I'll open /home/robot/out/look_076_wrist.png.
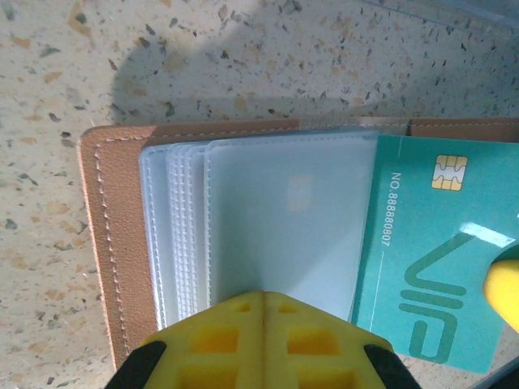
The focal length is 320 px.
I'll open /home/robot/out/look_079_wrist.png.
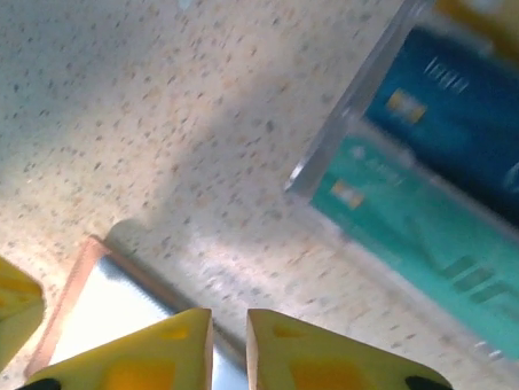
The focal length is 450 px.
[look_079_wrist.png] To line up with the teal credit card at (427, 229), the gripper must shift right.
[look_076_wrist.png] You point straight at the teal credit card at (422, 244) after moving 5.2 cm to the right and 1.1 cm up.
